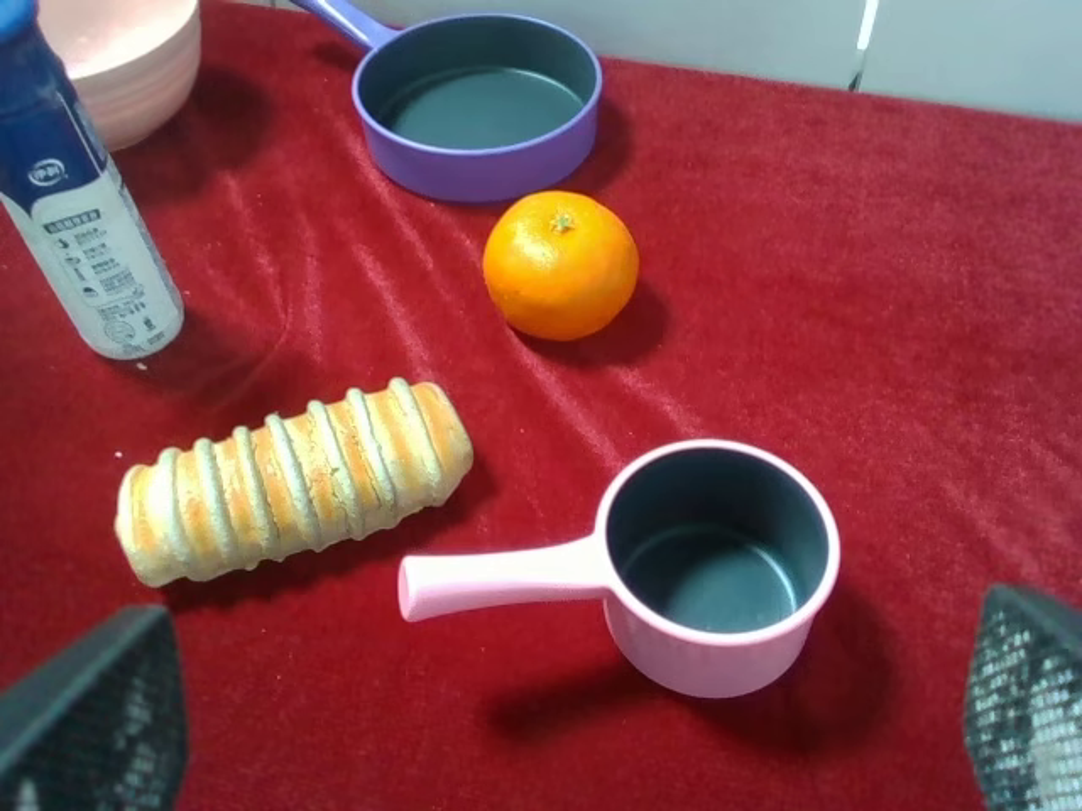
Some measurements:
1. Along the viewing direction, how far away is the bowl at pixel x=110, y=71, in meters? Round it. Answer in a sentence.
From the viewpoint of this photo, the bowl at pixel x=110, y=71 is 0.55 meters away.
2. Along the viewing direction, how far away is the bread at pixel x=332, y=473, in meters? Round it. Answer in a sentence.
From the viewpoint of this photo, the bread at pixel x=332, y=473 is 0.40 meters away.
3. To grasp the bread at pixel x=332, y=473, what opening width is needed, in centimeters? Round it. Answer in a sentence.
The physical width of the bread at pixel x=332, y=473 comes out to 6 centimeters.
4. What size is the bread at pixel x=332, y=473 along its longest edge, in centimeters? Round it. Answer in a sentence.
Taking its longest dimension, the bread at pixel x=332, y=473 measures about 14 centimeters.
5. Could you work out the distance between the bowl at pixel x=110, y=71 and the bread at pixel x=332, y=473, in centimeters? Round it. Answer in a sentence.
In the real scene, the bowl at pixel x=110, y=71 and the bread at pixel x=332, y=473 are separated by 29 centimeters, point to point.
